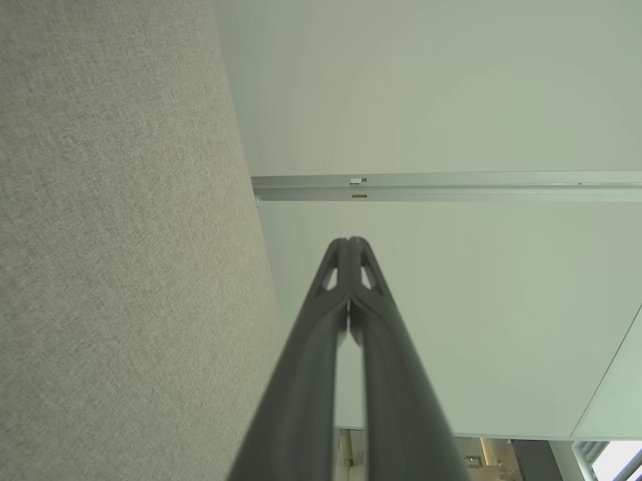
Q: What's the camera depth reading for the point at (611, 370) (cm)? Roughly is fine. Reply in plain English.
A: Measured from the camera, the point at (611, 370) is 82cm away.
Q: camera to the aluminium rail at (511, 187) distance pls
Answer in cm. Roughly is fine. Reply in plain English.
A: The camera depth at the aluminium rail at (511, 187) is 61cm.
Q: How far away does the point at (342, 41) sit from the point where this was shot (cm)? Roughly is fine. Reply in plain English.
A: The z-distance from the camera to the point at (342, 41) is 52cm.
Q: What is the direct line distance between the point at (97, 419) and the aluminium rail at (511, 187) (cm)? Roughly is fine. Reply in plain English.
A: Between the point at (97, 419) and the aluminium rail at (511, 187), the distance is 69cm.
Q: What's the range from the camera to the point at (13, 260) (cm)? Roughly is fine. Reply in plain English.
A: The point at (13, 260) has a depth from the camera of 14cm.
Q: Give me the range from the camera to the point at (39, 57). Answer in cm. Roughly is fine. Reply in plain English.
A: The distance between the lens and the point at (39, 57) is 15cm.
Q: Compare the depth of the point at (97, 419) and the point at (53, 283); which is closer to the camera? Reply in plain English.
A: In this photo, of the point at (97, 419) and the point at (53, 283), the one closer to the camera is the point at (53, 283).
